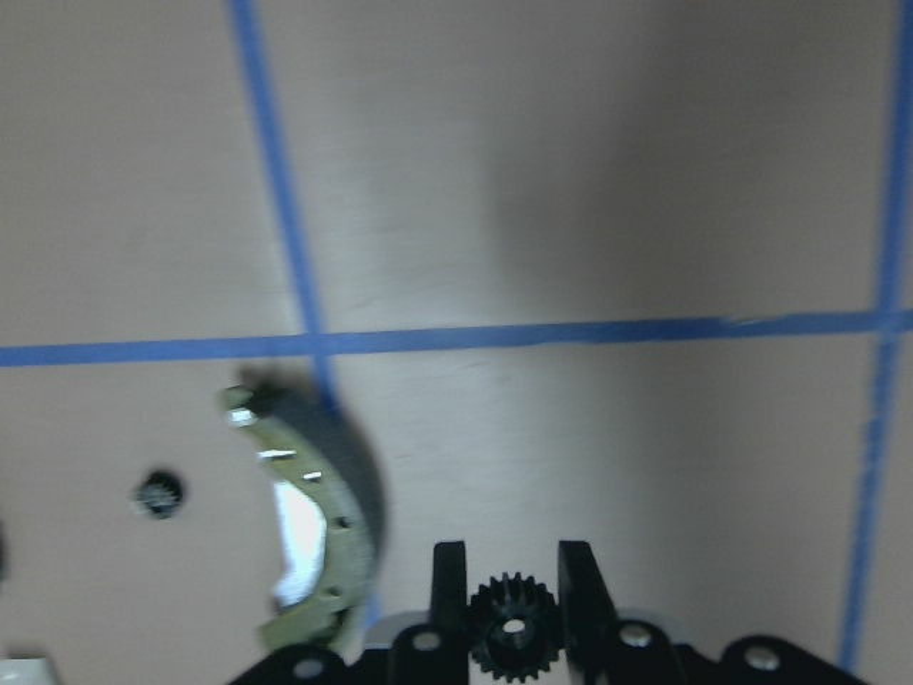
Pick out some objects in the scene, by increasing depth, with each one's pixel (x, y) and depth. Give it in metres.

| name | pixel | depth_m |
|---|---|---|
| curved green metal part | [303, 444] | 0.280 |
| small black gear | [160, 495] | 0.319 |

